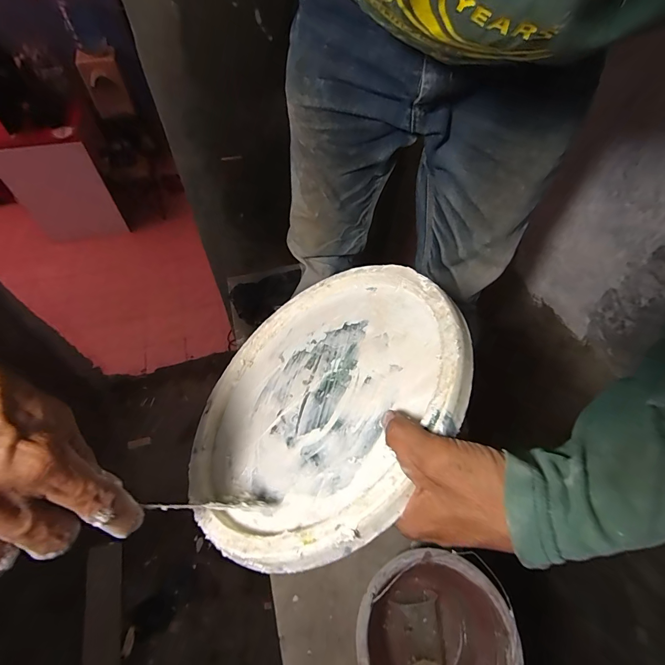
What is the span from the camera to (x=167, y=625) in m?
1.74

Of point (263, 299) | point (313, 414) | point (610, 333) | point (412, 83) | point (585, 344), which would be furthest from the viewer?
point (263, 299)

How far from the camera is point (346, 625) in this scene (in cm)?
69.5

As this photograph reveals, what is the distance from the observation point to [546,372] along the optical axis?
0.91 m

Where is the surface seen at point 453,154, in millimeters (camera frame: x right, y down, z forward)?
(164, -242, 482)

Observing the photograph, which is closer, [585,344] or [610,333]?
[610,333]

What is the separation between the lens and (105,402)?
221.0 cm

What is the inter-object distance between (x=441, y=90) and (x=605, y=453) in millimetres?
402

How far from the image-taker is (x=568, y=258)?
2.748 feet

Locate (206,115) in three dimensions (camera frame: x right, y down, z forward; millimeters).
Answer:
(-407, -702, 1147)

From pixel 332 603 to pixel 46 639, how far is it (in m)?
1.43

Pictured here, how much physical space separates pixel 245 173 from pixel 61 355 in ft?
4.75

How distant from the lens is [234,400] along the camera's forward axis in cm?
42.4

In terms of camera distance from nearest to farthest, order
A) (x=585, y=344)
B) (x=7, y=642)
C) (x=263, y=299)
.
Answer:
(x=585, y=344) < (x=263, y=299) < (x=7, y=642)

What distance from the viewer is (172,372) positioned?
8.321 feet

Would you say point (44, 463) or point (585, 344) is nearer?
point (44, 463)

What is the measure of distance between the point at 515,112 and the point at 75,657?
2.30 m

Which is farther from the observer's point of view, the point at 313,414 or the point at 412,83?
the point at 412,83

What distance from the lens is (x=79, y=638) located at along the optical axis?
4.942ft

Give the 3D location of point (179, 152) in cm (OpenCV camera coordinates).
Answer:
(-50.3, -59.3, 117.0)

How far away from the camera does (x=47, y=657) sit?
4.451ft

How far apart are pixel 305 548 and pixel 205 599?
6.967ft

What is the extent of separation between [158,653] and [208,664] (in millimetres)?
243
